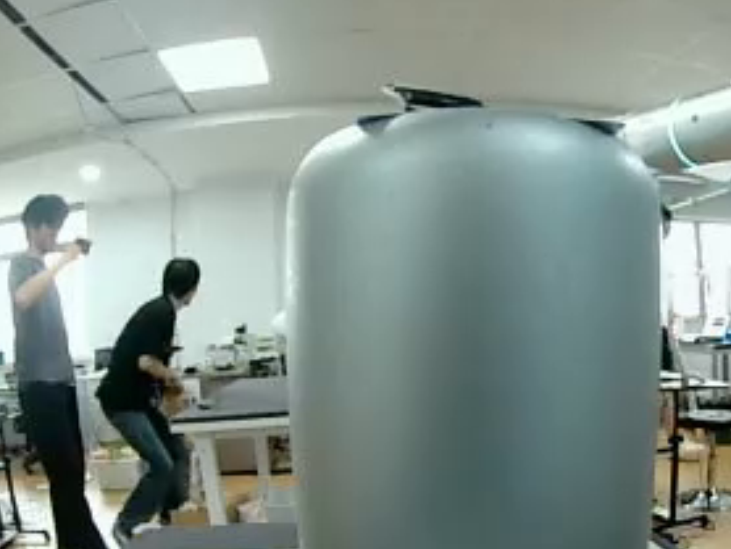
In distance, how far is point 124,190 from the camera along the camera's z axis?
5188mm

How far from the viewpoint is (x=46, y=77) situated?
112.24 inches

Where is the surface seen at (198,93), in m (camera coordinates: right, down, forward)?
(-1.169, -1.255, 3.563)

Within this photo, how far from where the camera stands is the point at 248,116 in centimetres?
387.4

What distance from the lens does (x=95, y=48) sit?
8.823 feet

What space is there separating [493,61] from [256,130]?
186.6 cm

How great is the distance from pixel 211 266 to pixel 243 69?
2409 mm

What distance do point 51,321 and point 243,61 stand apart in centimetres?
185.6

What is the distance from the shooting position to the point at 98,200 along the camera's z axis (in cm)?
532.5

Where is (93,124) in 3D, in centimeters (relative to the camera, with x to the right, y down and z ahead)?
(-206.0, -117.4, 372.0)

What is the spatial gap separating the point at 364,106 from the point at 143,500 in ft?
9.515

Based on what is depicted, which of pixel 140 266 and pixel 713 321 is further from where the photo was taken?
pixel 140 266

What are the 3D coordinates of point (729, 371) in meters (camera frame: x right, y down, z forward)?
(2.761, 0.670, 3.544)

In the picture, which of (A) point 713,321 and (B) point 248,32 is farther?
(A) point 713,321

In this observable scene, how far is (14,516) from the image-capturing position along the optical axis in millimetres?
2588

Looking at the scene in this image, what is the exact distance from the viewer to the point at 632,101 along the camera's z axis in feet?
12.253

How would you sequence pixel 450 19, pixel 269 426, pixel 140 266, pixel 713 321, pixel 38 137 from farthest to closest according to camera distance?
pixel 140 266 > pixel 713 321 > pixel 38 137 > pixel 450 19 > pixel 269 426

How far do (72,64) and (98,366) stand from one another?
3092 millimetres

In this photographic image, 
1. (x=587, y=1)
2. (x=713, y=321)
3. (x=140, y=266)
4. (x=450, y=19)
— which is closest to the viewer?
(x=587, y=1)

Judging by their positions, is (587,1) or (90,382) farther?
(90,382)

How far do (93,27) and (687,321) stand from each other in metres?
5.337

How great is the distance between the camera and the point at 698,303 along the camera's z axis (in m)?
4.709

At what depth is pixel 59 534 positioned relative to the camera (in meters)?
2.101
